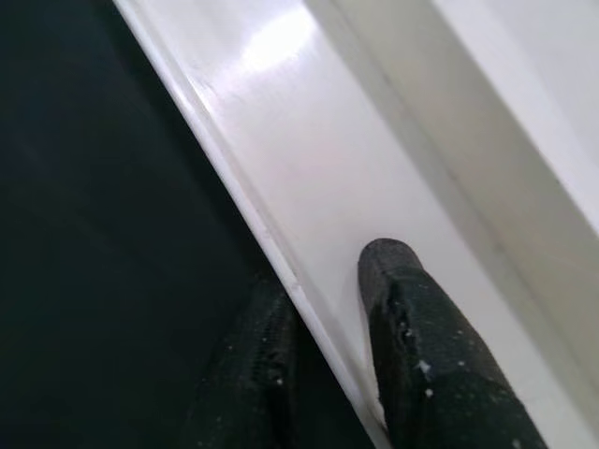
Checking: how far is the surface at (335,167) from the surface at (117,248)?
0.068 meters
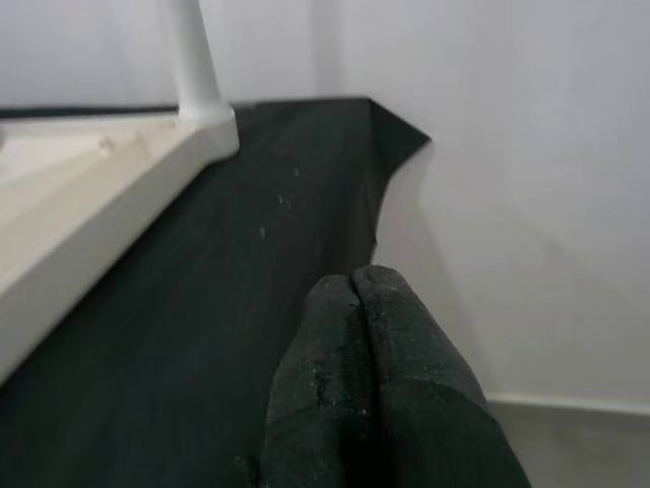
Checking: how far is the surface at (220,204) from the surface at (217,242)?
0.049 meters
